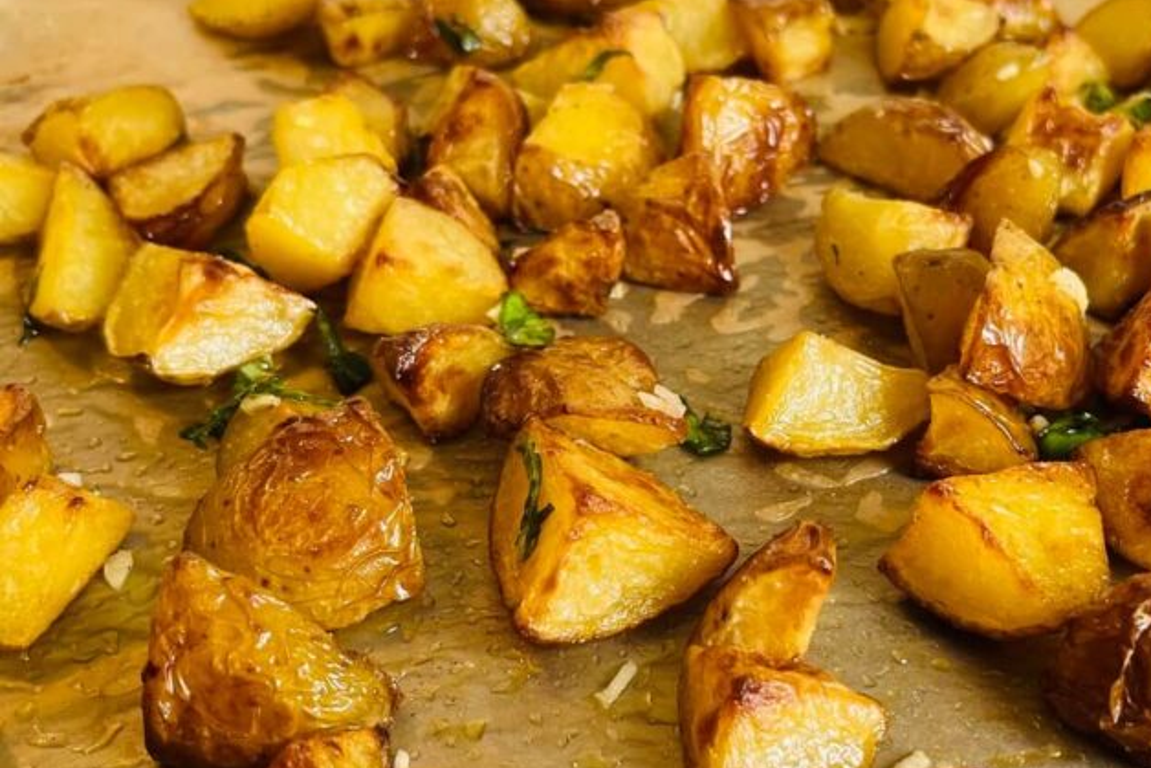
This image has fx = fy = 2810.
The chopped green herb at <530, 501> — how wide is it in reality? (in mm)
~5 millimetres.
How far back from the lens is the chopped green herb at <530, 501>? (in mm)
~493 millimetres.
